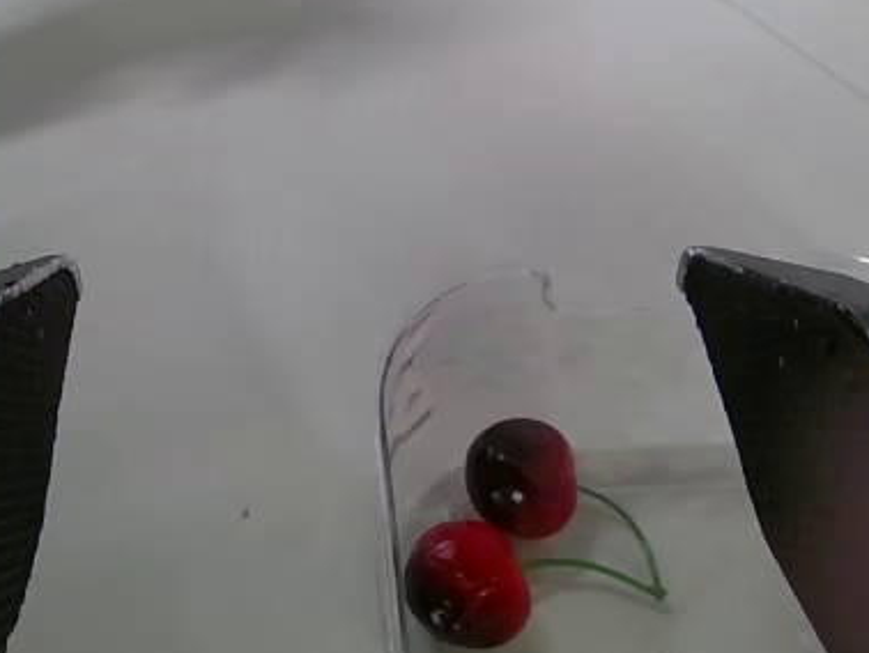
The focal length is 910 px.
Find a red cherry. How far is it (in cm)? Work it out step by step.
Location: (467, 589)
Endpoints: (467, 523), (467, 647)
Apparent span = 647 − 523 = 124 px
Physical span ≈ 2.9 cm
Distance = focal length × physical span / apparent span = 910 × 2.9 / 124 = 21.3 cm
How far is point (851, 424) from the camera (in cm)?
7.2
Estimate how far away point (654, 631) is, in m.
0.233
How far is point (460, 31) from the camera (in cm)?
40.7
